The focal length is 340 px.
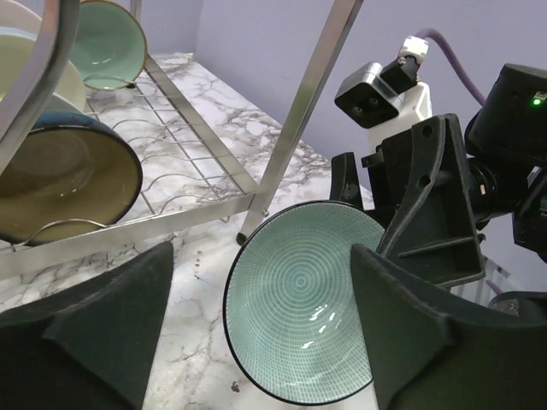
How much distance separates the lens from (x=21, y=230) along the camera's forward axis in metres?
0.276

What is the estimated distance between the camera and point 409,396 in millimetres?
79

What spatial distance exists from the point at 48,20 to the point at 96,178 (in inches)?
7.51

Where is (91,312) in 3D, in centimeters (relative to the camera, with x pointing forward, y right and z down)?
(8.0, -4.4, 2.5)

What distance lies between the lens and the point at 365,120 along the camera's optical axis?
27.0 cm

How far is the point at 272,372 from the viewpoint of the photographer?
0.182m

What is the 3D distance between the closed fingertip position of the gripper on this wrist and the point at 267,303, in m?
0.058

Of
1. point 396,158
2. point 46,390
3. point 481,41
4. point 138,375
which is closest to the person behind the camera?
point 46,390

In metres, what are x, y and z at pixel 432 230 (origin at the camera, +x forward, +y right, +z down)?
(0.202, 0.094, 0.013)

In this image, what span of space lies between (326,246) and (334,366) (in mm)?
69

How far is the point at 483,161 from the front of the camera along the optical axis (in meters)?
0.261

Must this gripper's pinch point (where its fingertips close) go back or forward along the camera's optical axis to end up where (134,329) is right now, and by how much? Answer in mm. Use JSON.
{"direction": "back", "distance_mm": 46}

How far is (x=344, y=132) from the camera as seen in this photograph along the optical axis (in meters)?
0.663

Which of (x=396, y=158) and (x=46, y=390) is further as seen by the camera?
(x=396, y=158)

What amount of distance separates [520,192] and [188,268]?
0.325 metres

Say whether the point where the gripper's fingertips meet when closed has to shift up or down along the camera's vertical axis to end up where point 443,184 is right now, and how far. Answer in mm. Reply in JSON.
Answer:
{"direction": "up", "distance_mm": 34}

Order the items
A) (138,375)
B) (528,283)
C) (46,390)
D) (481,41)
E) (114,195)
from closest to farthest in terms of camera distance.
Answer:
(46,390)
(138,375)
(114,195)
(481,41)
(528,283)

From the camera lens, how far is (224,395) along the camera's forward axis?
29.9 centimetres

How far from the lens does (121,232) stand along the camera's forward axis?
11.81 inches

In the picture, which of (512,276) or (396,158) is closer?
(396,158)

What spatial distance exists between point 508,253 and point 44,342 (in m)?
0.705

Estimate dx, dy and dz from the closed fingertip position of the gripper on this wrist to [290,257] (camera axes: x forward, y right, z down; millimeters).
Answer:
(46, 15, 9)

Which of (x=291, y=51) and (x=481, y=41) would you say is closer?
(x=481, y=41)

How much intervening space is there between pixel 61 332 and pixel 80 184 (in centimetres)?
28.7

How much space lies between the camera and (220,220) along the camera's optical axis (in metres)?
0.449

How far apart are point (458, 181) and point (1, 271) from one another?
0.324 meters

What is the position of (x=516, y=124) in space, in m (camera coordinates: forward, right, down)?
(0.236, 0.171, -0.060)
